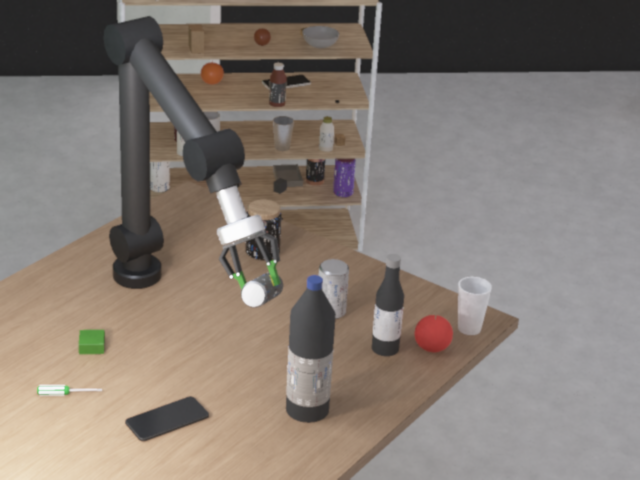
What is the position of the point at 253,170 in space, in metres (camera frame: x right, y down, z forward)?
(-0.238, -0.249, 4.782)

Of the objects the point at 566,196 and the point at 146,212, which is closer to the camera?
the point at 146,212

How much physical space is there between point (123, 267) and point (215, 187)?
1.676ft

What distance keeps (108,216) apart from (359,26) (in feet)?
3.726

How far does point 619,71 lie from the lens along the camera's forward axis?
244.46 inches

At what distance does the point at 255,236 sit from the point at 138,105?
41.5cm

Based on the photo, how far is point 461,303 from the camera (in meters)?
2.922

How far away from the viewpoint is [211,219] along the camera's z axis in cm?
333.4

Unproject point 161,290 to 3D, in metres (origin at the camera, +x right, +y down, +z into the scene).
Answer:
(-0.361, 0.115, 3.046)

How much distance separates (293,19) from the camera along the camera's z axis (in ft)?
19.216

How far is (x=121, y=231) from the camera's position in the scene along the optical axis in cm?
298.3

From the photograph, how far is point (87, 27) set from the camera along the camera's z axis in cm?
574.8

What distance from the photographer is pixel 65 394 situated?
106.00 inches

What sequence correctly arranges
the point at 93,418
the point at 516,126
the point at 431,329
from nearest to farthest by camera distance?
1. the point at 93,418
2. the point at 431,329
3. the point at 516,126

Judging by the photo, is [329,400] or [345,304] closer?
[329,400]

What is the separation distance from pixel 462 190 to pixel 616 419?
1418 millimetres

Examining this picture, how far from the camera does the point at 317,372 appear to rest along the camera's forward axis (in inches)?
102.44
